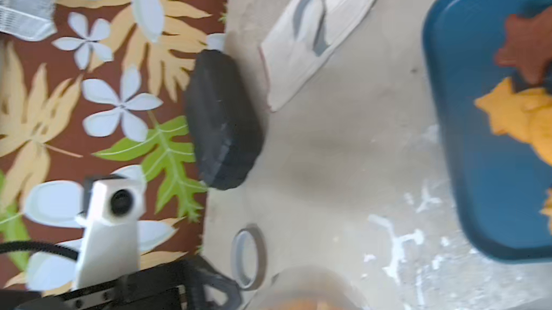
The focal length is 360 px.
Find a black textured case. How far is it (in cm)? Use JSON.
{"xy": [225, 128], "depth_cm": 57.0}
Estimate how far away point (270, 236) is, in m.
0.555
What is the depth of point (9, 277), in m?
0.629
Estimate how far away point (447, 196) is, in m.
0.322
